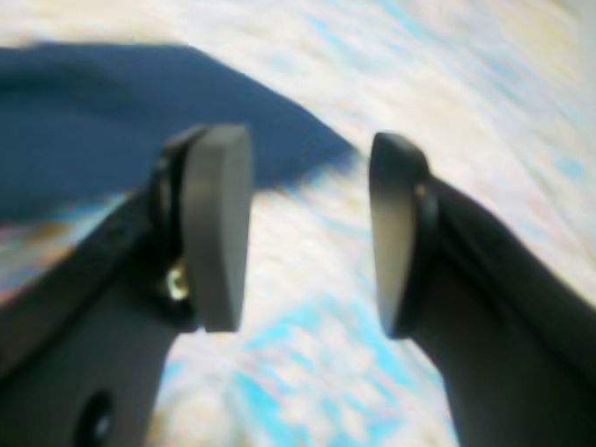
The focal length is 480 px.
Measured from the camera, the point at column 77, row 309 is 7 cm away.
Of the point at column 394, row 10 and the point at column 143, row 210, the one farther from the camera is the point at column 394, row 10.
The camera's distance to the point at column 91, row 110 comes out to 27 cm.
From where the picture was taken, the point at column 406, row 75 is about 37 cm away.
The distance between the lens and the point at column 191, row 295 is 10 cm.
